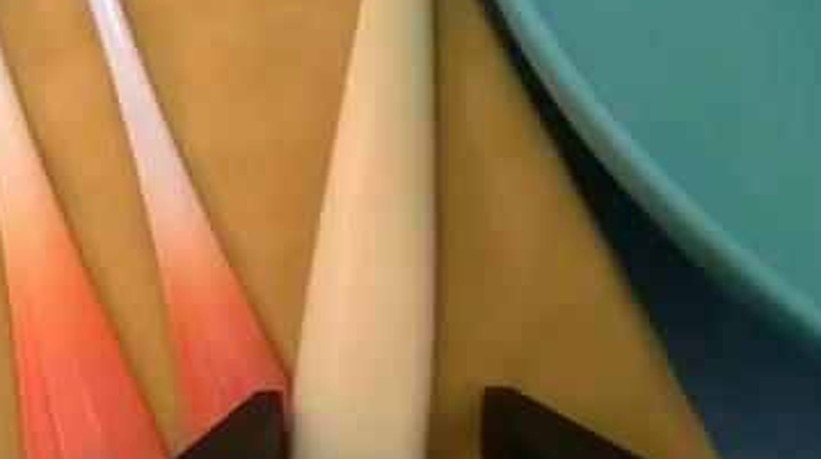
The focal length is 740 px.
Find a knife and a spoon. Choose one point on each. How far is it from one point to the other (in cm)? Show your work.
Knife: pixel (364, 352), depth: about 10.3 cm
Spoon: pixel (227, 364), depth: about 11.1 cm
Gap across the image: about 2.0 cm
Depth gap = 11.1 - 10.3 = 0.8 cm
Straight-line distance = sqrt(gap across the image^2 + depth gap^2) = sqrt(2.0^2 + 0.8^2) = 2.2 cm
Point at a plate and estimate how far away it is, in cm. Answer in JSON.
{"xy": [771, 12], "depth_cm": 12.4}
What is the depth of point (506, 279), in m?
0.112
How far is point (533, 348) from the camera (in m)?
0.109
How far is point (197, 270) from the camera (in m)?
0.117
